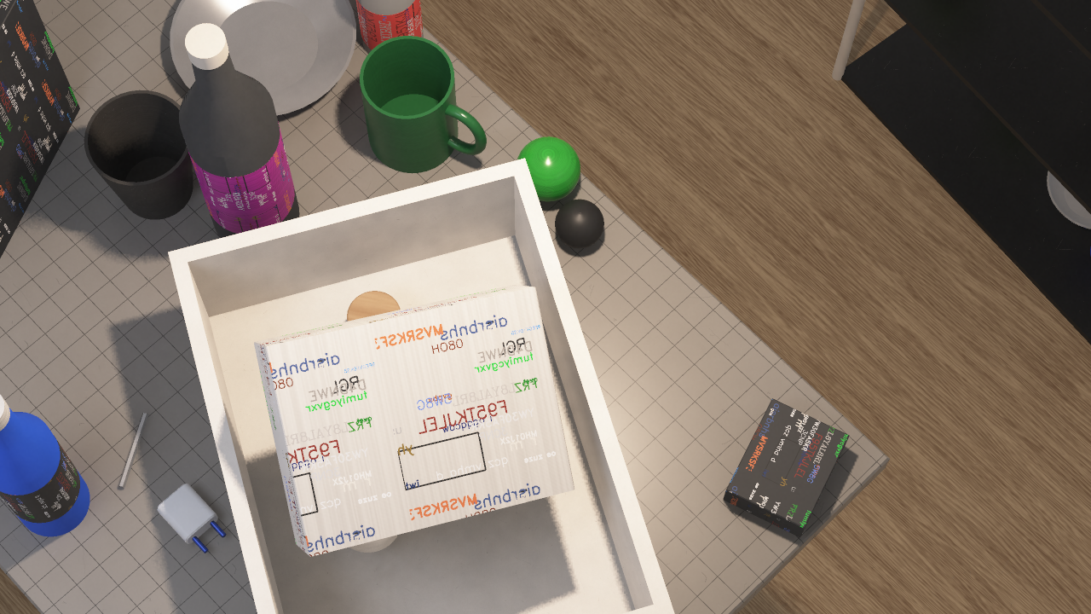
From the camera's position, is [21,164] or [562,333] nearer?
[562,333]

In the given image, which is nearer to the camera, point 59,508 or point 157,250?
point 59,508

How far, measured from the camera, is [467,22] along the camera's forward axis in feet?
9.492

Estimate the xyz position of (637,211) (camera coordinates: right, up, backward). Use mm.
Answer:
(127, 133, -2780)

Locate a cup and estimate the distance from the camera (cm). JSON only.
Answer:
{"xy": [141, 153], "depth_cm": 176.4}

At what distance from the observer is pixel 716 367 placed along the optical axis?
1.706 m

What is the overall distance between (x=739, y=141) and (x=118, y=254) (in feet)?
4.176

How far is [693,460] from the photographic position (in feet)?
5.491

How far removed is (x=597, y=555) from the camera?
1.638 m

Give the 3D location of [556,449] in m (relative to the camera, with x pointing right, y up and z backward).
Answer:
(0.008, -0.110, -1.542)

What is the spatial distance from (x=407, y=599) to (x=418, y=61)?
46.7cm

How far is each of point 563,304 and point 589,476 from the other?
0.524 ft

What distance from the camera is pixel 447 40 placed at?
288.2 centimetres

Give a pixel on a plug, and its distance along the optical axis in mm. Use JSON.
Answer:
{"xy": [189, 515], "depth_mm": 1633}

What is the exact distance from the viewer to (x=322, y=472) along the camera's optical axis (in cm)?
148.9

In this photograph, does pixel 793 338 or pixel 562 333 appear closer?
pixel 562 333

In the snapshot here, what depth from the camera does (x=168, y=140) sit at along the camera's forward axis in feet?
5.734

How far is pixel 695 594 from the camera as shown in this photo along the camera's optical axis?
1.630 m

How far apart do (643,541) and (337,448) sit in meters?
0.243
